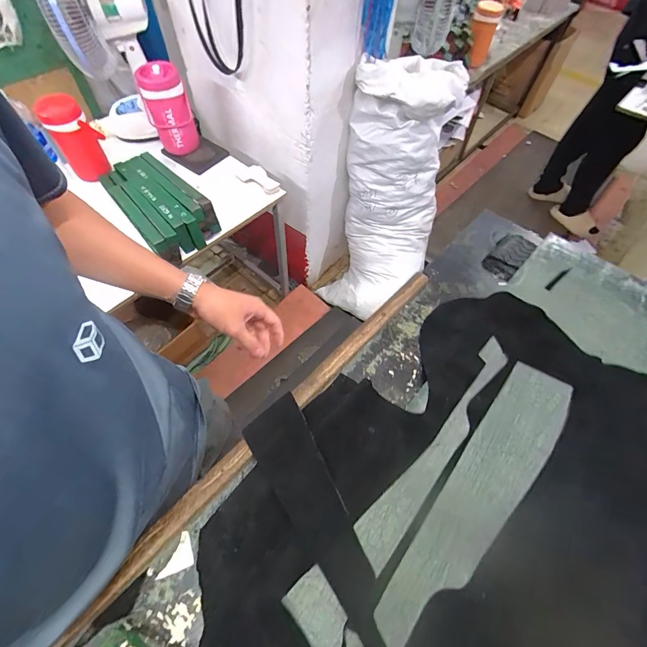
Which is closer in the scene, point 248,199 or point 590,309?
point 590,309

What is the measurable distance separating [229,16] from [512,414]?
1.277 metres

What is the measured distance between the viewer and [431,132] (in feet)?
4.252

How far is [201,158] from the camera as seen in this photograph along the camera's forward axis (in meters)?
1.239

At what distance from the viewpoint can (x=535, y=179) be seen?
7.094ft

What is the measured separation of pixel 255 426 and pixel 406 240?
1249 millimetres

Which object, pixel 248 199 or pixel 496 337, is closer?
pixel 496 337

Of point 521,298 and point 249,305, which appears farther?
point 521,298

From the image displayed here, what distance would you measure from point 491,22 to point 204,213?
1.805 metres

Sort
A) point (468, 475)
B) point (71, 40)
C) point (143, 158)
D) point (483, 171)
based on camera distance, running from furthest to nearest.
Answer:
point (483, 171), point (143, 158), point (71, 40), point (468, 475)

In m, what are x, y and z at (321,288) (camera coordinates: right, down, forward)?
(-0.011, -0.185, 1.855)

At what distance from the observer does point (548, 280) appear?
660mm

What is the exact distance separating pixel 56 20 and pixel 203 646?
1.485 meters

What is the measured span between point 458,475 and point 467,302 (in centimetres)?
31.6

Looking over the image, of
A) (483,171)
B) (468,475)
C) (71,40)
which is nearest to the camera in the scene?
(468,475)

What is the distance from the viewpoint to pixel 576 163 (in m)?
2.025

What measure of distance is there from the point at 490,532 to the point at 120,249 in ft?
1.912

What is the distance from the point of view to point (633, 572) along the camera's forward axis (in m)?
0.392

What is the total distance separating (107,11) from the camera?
43.28 inches

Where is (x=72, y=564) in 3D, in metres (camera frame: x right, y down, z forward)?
(-0.196, 0.188, 0.272)

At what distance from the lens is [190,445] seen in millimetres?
522

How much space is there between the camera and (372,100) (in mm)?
1176

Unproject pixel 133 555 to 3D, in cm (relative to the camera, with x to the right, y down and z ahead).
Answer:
(-22.4, 27.4, 41.1)
